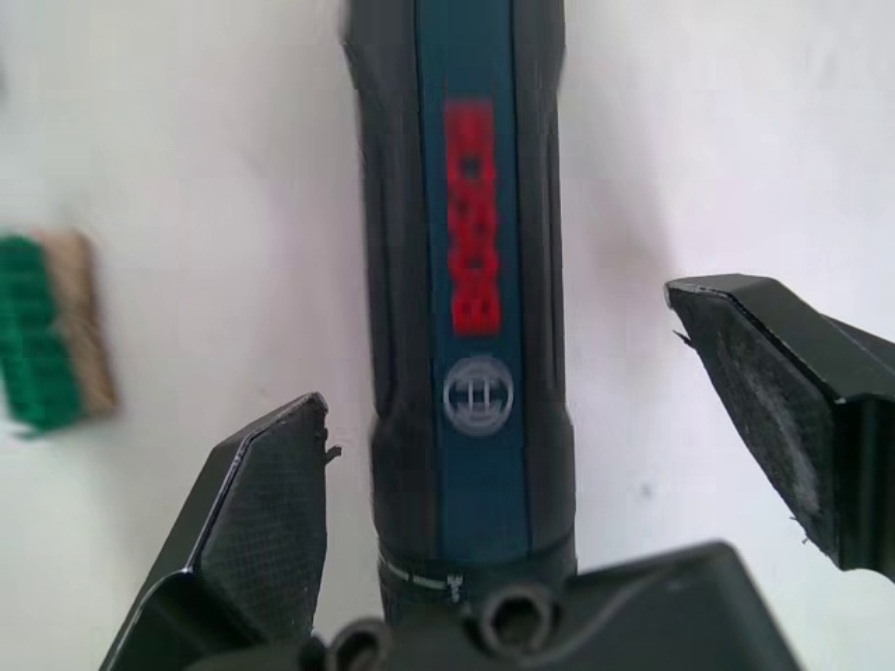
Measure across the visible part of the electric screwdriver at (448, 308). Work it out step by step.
Physical span ≈ 3.1 cm
Endpoints: (369, 310), (562, 306)
Span in pixels = √((562 - 369)² + (310 - 306)²) = 193 px
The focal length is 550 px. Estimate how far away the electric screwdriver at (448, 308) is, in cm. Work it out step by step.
Distance = focal length × physical span / span in pixels = 550 × 3.1 / 193 = 8.8 cm
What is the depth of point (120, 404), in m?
0.13
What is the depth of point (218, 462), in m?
0.08
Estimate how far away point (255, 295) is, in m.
0.12
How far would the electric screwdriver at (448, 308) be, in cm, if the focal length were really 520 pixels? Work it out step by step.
Distance = focal length × physical span / span in pixels = 520 × 3.1 / 193 = 8.4 cm
